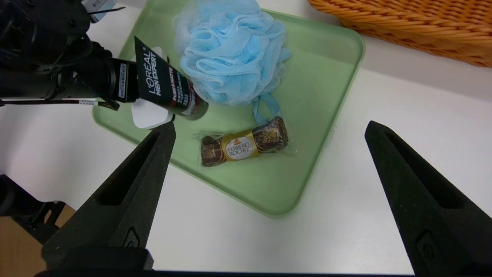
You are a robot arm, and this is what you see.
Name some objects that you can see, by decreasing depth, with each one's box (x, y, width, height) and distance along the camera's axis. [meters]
1. white plastic object: [131, 47, 43, 82]; 0.371 m
2. green tray: [93, 0, 272, 217]; 0.341 m
3. Ferrero Rocher chocolate pack: [200, 116, 89, 51]; 0.306 m
4. blue mesh bath sponge: [174, 0, 117, 106]; 0.274 m
5. brown wicker basket: [309, 0, 183, 67]; 0.224 m

